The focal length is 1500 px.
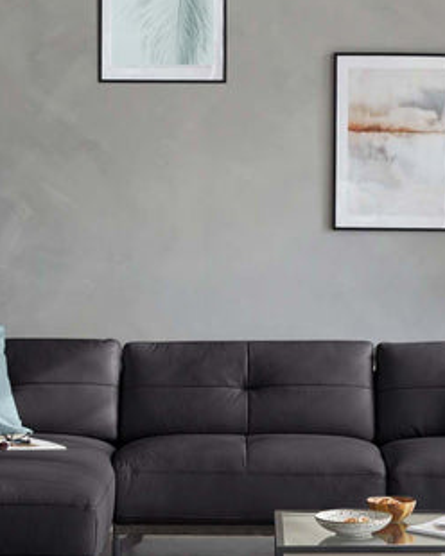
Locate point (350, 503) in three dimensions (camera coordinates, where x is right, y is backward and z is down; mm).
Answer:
(446, -5199, 783)

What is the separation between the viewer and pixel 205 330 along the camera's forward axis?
6716mm

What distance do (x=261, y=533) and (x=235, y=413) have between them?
651 mm

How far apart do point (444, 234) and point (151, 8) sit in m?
1.64

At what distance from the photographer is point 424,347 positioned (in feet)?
19.2

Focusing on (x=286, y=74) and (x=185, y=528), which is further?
(x=286, y=74)

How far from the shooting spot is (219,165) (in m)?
6.67

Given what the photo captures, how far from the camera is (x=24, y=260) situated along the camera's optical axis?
6665 mm

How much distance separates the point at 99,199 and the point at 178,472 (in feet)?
5.89

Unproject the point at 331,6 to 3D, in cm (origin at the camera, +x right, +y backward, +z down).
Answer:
(48, -664, -121)

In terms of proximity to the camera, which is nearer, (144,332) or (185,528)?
(185,528)

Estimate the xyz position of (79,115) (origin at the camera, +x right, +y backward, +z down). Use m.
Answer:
(-0.63, -6.64, -0.72)

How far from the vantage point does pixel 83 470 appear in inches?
196

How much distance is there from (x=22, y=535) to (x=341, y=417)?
1.52 metres

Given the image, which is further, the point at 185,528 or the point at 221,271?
the point at 221,271

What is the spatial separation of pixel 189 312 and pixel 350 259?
0.76 m

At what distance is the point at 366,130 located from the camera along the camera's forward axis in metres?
6.65

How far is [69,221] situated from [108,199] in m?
0.20

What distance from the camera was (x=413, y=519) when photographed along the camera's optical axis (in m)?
4.55

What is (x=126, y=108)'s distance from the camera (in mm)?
6641

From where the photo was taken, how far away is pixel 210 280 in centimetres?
668
